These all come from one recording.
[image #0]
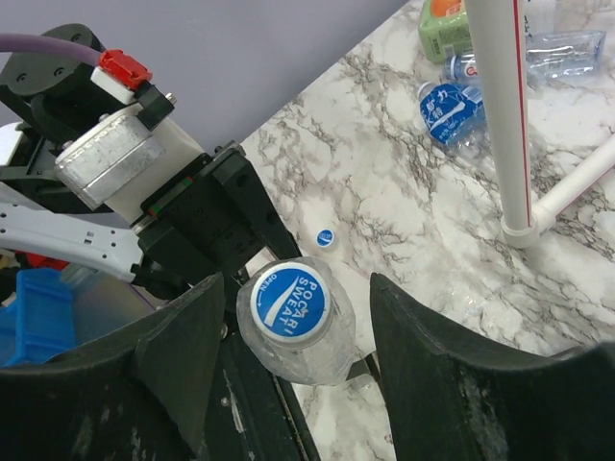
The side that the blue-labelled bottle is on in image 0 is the right.
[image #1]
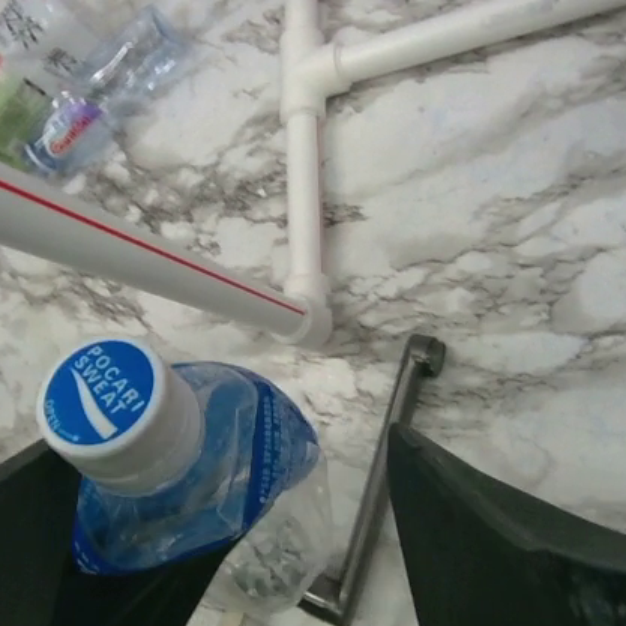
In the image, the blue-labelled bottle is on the left.
